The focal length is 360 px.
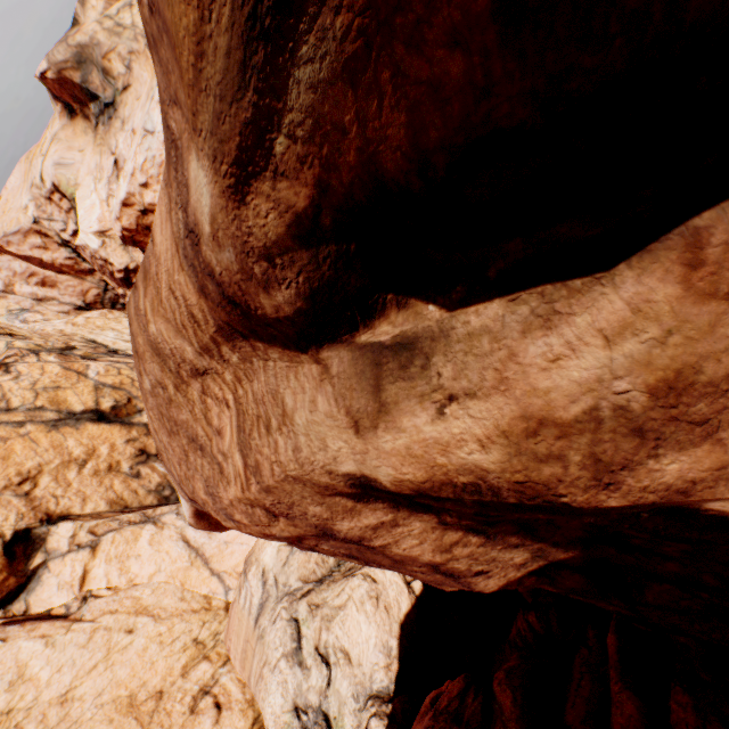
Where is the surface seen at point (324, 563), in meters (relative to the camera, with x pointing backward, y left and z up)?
(-15.63, 1.73, -8.52)

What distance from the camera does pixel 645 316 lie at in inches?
87.9

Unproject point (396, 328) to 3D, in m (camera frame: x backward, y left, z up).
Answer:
(-3.36, -0.30, 0.33)

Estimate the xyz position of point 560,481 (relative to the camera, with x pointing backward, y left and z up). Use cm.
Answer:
(-258, -139, -83)

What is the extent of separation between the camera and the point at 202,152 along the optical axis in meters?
3.04

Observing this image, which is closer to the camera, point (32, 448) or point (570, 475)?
point (570, 475)

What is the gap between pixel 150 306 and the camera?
4969 mm

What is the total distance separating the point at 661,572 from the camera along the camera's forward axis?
445 cm

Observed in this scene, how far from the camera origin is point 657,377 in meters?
2.24

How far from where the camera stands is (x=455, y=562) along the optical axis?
5070 mm

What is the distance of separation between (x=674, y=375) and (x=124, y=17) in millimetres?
38690

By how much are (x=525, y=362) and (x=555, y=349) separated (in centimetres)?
22

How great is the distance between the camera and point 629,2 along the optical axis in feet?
4.77

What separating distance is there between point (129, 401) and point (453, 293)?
28.3 m

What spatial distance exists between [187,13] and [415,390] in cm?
310

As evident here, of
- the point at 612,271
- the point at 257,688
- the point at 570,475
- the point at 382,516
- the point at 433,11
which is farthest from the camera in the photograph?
the point at 257,688

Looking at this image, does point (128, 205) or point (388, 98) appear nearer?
point (388, 98)

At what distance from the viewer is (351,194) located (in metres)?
2.45

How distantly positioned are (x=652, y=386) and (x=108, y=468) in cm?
2720

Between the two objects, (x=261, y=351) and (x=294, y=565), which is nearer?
(x=261, y=351)

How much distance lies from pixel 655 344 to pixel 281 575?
15955mm

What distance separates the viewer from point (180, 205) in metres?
4.02

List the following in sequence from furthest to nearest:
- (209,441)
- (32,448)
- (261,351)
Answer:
(32,448) > (209,441) > (261,351)
